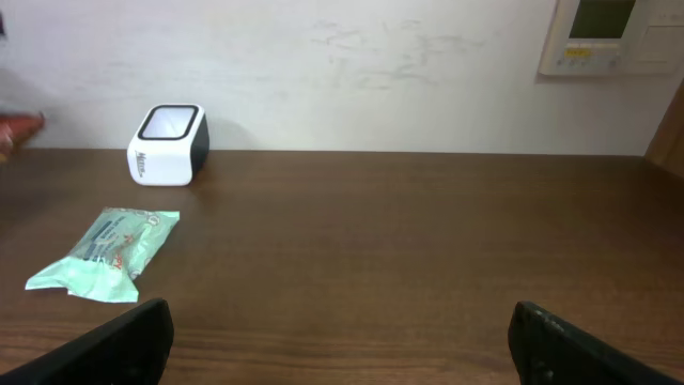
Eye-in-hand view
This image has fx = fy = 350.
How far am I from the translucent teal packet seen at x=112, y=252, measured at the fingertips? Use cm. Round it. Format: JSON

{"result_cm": 30}

